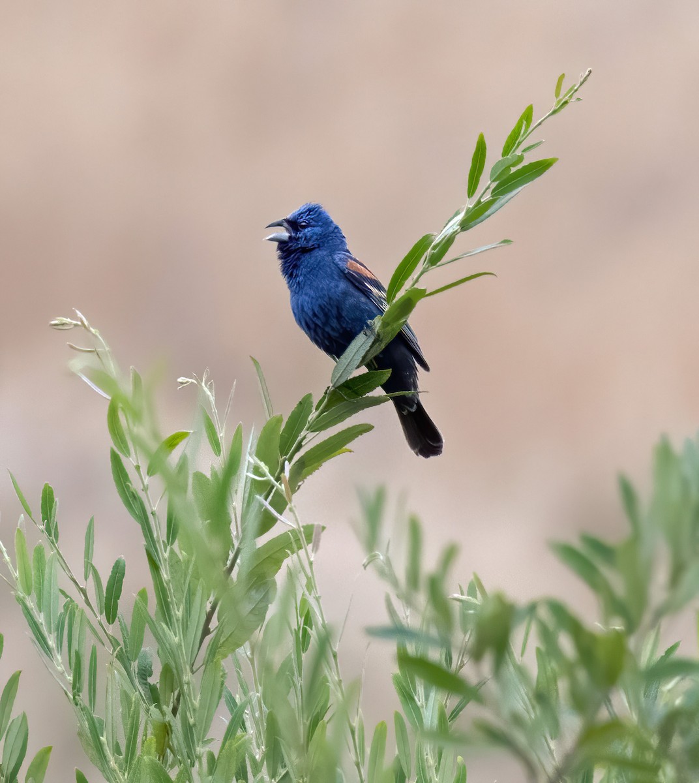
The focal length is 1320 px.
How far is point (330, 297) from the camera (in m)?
0.68
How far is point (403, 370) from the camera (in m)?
0.69
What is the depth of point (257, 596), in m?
0.37
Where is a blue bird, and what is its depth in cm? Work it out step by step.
Position in the image: (347, 312)
Edges: (286, 218), (439, 453)
Size in pixels = sqrt((439 - 286)^2 + (453 - 218)^2) = 280 px
Actual size ≈ 14.6 cm
Depth = focal length * actual size / size in pixels = 1320 * 14.6 / 280 = 68.8 cm
